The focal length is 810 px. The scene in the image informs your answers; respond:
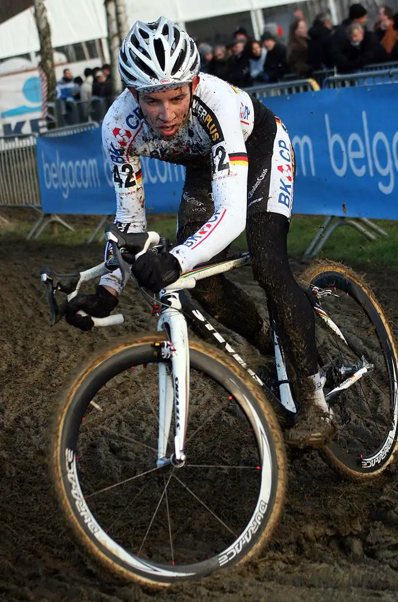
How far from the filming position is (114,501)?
157 inches

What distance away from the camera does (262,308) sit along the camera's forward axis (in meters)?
7.84

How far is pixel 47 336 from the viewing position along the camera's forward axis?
7.78m

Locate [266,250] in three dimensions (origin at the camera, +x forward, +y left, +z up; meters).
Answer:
(4.02, -0.33, 0.25)

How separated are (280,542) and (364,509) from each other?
588mm

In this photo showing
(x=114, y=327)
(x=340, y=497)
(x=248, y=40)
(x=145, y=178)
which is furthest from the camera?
(x=248, y=40)

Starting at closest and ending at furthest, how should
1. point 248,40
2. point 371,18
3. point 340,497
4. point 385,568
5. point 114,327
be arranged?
point 385,568, point 340,497, point 114,327, point 248,40, point 371,18

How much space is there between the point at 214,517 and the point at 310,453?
1.02m

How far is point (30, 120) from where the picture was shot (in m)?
29.6

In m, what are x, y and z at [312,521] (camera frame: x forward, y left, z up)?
(3.88, -0.54, -1.06)

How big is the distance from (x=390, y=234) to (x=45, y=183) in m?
7.59

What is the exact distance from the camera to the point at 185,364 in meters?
3.37

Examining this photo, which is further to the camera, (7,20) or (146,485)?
(7,20)

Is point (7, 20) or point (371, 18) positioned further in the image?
point (7, 20)

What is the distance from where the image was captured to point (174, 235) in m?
13.0

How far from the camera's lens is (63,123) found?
60.1ft

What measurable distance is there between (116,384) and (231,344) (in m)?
1.03

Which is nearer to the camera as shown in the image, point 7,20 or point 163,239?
point 163,239

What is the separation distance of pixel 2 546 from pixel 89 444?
1254 mm

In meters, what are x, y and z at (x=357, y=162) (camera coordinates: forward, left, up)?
(9.08, -1.77, 1.55)

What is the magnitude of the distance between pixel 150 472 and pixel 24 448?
182 cm

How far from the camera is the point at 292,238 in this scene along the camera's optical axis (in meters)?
11.6

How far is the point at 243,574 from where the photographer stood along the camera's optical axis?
3.30 m
